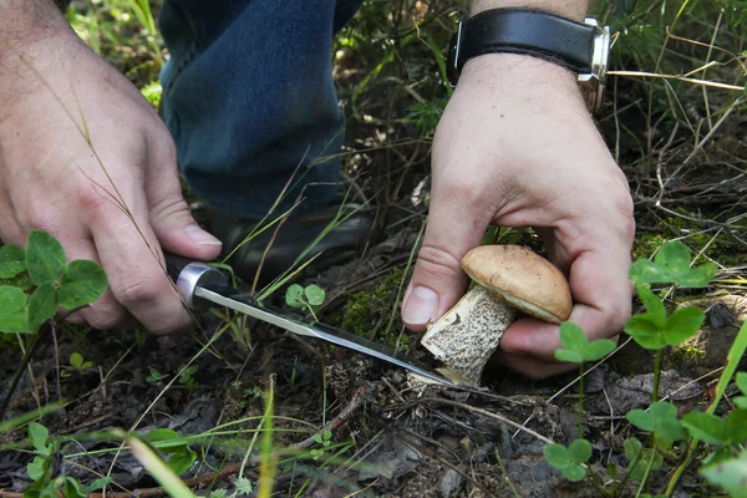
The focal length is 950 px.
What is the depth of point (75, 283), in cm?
39.3
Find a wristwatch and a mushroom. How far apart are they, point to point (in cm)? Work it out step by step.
Wristwatch: pixel (537, 44), depth: about 47.6 cm
Mushroom: pixel (496, 305), depth: about 44.6 cm
Offset across the image: about 13.1 cm
Depth offset = 47.6 - 44.6 = 3.0 cm
Distance = sqrt(offset across the image^2 + depth offset^2) = sqrt(13.1^2 + 3.0^2) = 13.4 cm
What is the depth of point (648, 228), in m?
0.538
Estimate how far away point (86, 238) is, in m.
0.482
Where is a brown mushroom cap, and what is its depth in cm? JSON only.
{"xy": [521, 280], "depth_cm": 42.0}
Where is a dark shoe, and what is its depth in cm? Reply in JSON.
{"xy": [291, 240], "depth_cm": 60.3}
